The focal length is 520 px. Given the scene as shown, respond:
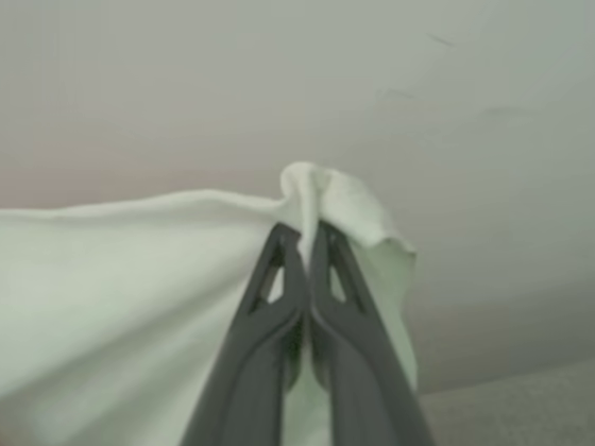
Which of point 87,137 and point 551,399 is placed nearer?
point 551,399

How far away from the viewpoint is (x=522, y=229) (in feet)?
1.168

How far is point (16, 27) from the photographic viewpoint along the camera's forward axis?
25.4 centimetres

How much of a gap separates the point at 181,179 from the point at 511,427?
0.719 feet

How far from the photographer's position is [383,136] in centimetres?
30.9

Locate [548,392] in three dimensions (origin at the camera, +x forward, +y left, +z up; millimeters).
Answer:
(226, -110, -74)

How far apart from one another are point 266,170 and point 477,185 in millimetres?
138

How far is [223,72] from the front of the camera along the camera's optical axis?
0.277m

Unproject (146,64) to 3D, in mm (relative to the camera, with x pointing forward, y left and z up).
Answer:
(271, 80, 84)

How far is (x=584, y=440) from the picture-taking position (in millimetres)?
204

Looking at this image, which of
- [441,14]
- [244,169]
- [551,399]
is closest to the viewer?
[551,399]

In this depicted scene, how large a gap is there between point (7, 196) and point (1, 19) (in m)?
0.109

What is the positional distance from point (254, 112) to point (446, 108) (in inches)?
4.43

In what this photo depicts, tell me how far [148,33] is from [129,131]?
0.058 meters

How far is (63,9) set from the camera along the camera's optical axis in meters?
0.251

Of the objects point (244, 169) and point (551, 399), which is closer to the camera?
point (551, 399)

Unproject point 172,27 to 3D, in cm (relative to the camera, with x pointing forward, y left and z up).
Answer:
(26.1, 6.3, 10.0)

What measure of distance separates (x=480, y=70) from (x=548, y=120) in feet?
0.197

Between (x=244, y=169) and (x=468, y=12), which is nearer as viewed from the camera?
(x=468, y=12)

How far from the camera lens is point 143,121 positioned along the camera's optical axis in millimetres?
291

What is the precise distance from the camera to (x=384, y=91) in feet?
0.957

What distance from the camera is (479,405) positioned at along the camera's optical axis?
0.231 meters

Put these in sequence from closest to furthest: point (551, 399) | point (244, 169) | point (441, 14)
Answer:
point (551, 399), point (441, 14), point (244, 169)
